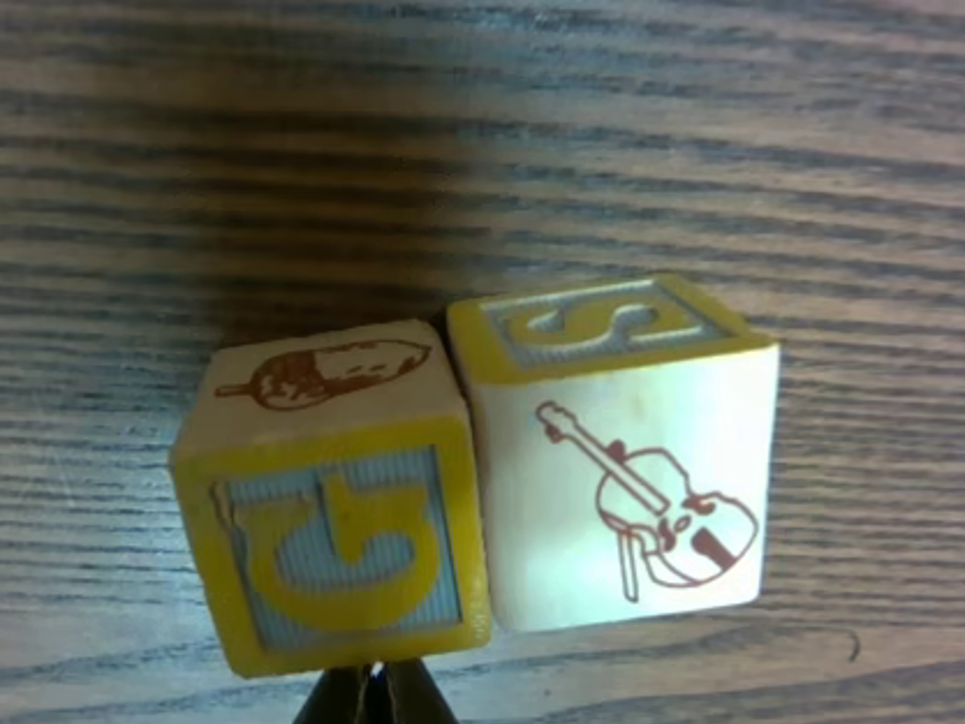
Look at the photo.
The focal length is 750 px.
Putting the yellow-faced block at (320, 461) and the cream picture block at (619, 371) in a lunchbox without changing their sideways order in the image, on which side does the yellow-faced block at (320, 461) end up: left or right? -> Left.
Suppose the cream picture block at (619, 371) was accidentally set down in the yellow-faced block at (320, 461)'s spot. To return it, should it go right or left in this view? -> Right.
